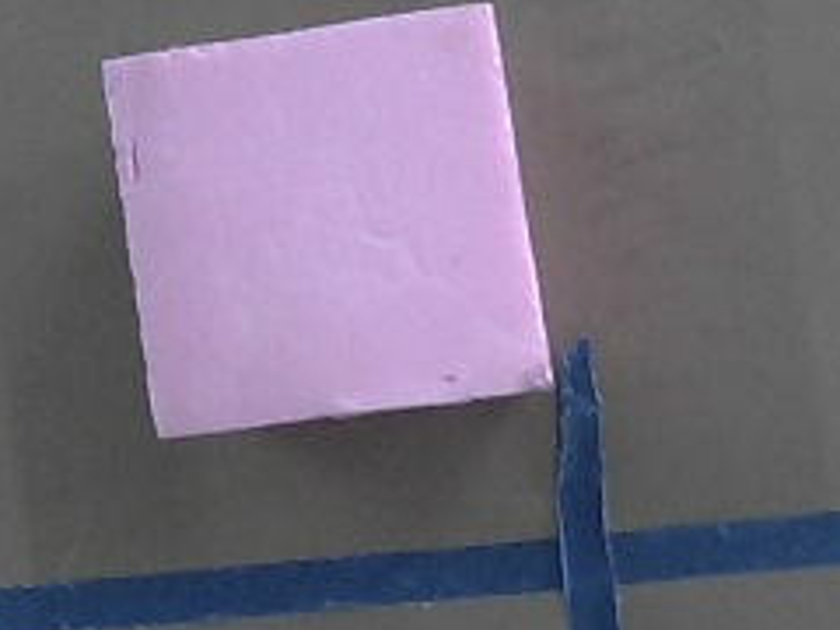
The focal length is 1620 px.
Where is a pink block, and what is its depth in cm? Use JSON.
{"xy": [320, 176], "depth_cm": 25.3}
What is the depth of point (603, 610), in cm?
30.7
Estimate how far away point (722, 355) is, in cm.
30.9
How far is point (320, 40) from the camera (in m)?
0.254
